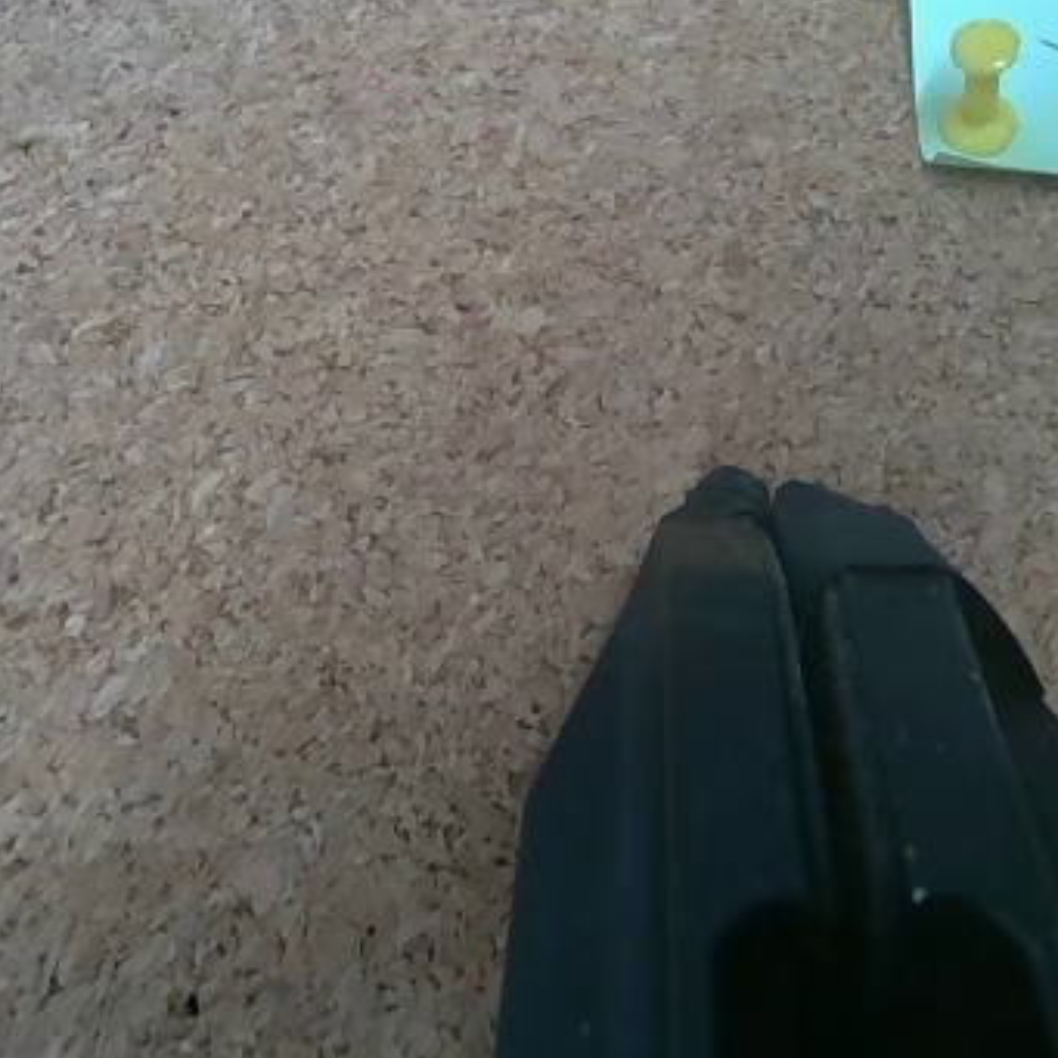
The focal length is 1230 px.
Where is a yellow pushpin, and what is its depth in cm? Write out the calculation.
Location: (978, 122)
Opposite edges: (980, 23), (980, 153)
Apparent size = 153 - 23 = 130 px
Physical size ~ 1.3 cm
Depth = focal length * physical size / apparent size = 1230 * 1.3 / 130 = 12.3 cm
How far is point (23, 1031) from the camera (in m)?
0.087
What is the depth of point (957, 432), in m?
0.111
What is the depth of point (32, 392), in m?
0.112
